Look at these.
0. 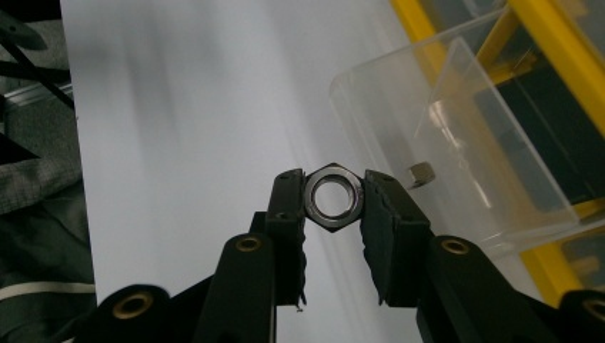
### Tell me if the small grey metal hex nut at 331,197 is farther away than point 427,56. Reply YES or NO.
YES.

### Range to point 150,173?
Roughly 29.0 centimeters.

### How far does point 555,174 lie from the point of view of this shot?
Roughly 21.6 centimeters.

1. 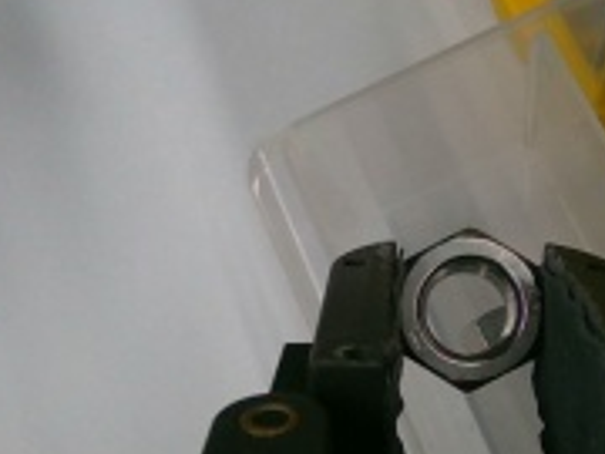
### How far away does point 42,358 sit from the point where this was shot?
Roughly 28.9 centimeters.

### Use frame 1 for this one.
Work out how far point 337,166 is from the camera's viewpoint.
Roughly 19.3 centimeters.

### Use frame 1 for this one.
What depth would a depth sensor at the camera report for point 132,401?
Roughly 27.6 centimeters.

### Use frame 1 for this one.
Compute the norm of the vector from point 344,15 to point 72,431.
Roughly 19.2 centimeters.

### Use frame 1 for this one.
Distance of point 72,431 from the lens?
Roughly 27.8 centimeters.

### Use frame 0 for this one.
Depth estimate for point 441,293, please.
Roughly 6.1 centimeters.

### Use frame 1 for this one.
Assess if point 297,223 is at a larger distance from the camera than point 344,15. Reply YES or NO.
NO.

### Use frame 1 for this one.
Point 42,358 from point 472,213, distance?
Roughly 17.1 centimeters.

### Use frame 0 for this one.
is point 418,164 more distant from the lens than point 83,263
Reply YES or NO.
NO.

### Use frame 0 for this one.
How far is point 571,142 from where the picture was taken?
Roughly 21.2 centimeters.

